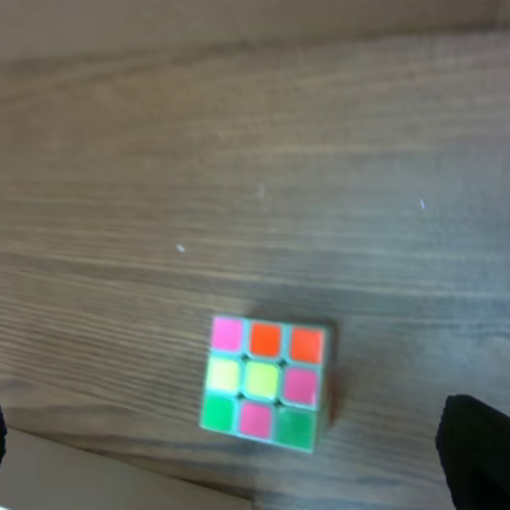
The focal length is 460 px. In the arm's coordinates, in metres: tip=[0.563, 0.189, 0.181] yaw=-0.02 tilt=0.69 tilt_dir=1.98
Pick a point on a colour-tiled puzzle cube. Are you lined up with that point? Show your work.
Colour-tiled puzzle cube: pixel (264, 394)
Going straight down, the gripper lands at: (304, 377)
Gap right in the picture ≈ -0.019 m
Gap up in the picture ≈ -0.008 m
Picture right, in the arm's axes = (cos(yaw), sin(yaw)) = (cos(-0.02), sin(-0.02)) = (1.000, -0.020)
Picture up, in the arm's axes = (-sin(yaw), cos(yaw)) = (0.020, 1.000)
Move = gap right × picture right + gap up × picture up = -0.019 × (1.000, -0.020) + (-0.008) × (0.020, 1.000) = (-0.019, -0.008) m
Goal = tip + move = (0.563, 0.189) + (-0.019, -0.008) = (0.544, 0.181) m
Distance to move = √((-0.019)² + (-0.008)²) = 0.021 m
Lined up (within 0.02 m)? 0.021 ≥ 0.02, so no
